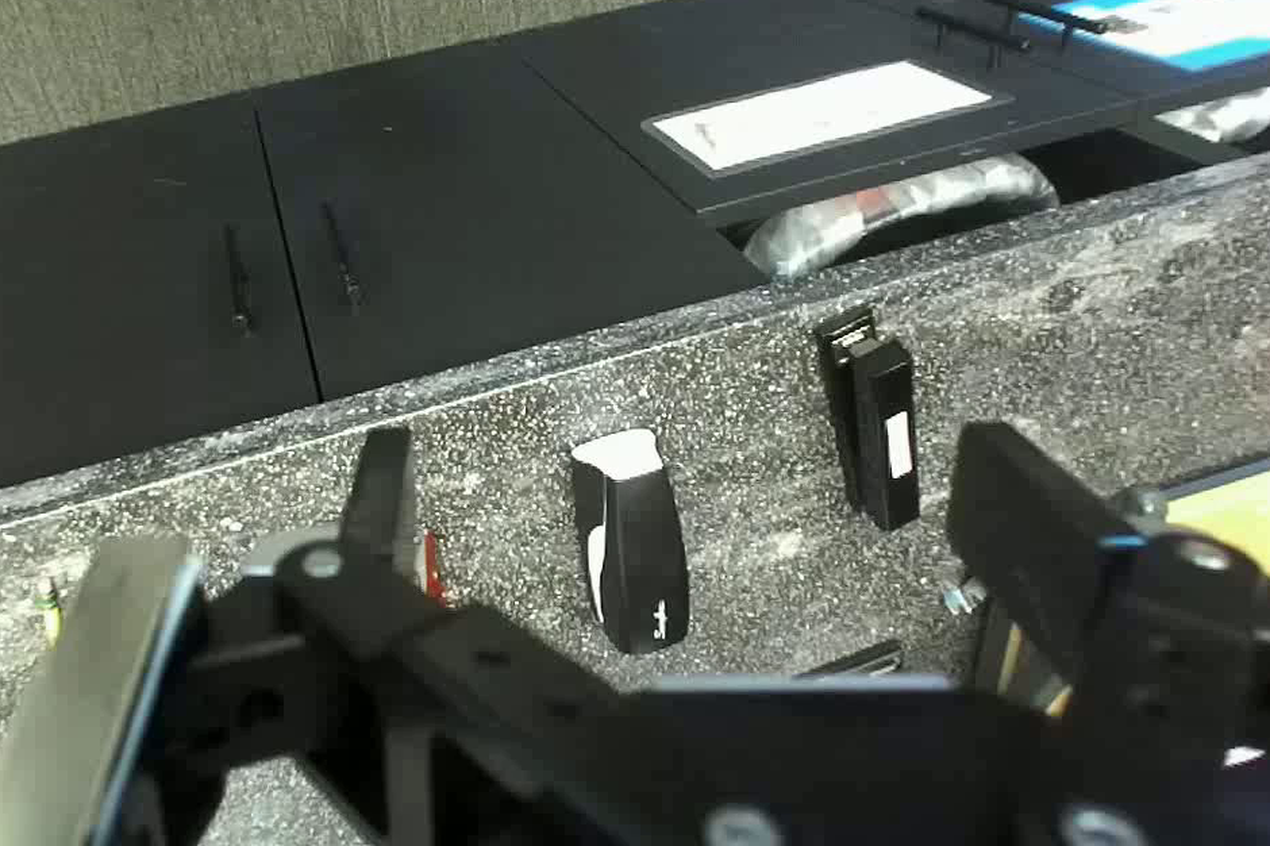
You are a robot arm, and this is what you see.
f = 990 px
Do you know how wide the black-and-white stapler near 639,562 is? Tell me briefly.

The black-and-white stapler near 639,562 has a width of 6.1 cm.

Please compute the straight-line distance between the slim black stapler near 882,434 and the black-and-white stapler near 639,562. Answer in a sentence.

The distance separating the slim black stapler near 882,434 and the black-and-white stapler near 639,562 is roughly 16.3 cm.

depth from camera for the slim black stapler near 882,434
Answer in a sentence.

From where the picture was taken, the slim black stapler near 882,434 is about 58.8 cm away.

